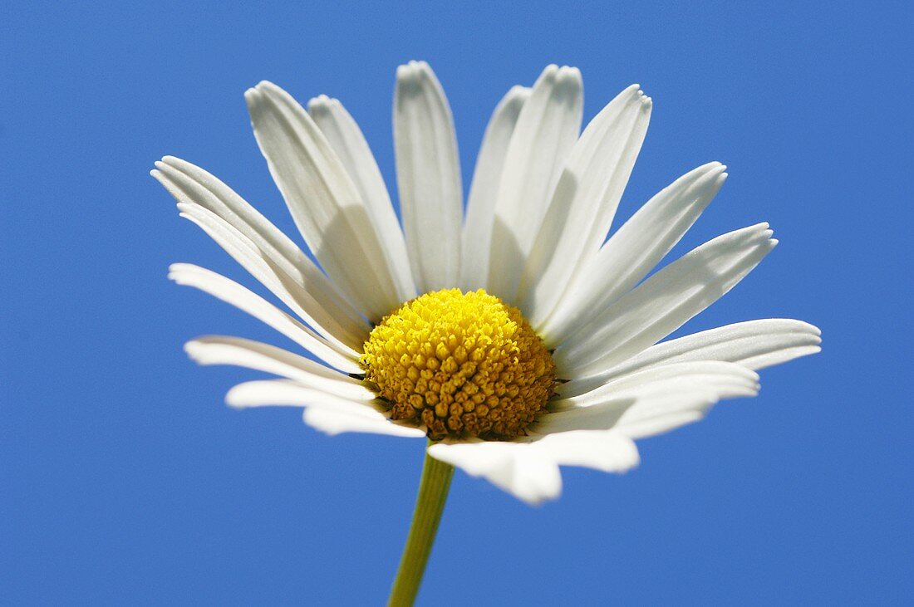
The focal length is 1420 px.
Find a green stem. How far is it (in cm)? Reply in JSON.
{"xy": [422, 531], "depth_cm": 10.0}
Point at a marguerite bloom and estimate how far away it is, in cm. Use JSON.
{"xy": [482, 281], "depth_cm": 11.9}
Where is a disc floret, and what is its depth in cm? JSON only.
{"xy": [460, 365], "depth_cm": 10.6}
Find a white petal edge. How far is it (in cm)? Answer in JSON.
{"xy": [718, 348], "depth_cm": 10.7}
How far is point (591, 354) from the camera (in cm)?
11.4
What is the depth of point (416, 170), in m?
0.116
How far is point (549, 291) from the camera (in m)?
0.116
